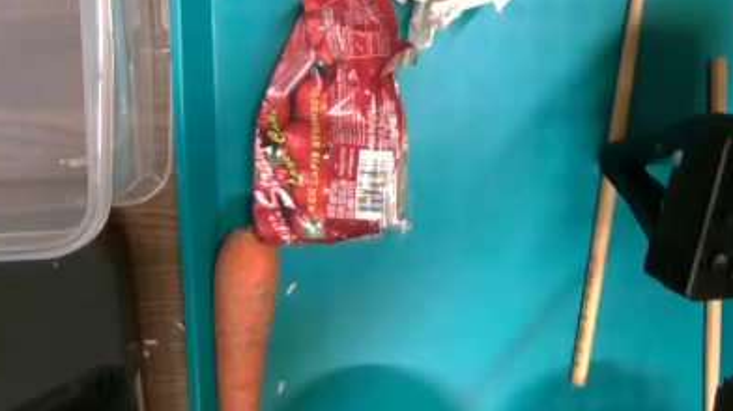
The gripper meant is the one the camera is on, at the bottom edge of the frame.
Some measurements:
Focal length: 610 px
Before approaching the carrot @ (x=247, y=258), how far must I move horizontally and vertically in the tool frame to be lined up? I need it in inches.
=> Left by 3.2 inches / down by 3.2 inches.
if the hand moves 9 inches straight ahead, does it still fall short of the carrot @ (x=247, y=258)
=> Nope.
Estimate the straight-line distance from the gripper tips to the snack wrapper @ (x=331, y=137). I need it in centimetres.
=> 19.8 centimetres.
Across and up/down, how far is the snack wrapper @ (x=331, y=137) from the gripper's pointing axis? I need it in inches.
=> Left by 1.7 inches / down by 1.3 inches.
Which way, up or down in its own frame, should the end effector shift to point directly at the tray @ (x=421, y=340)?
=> Down.
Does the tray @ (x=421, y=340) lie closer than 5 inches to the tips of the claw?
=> Nope.
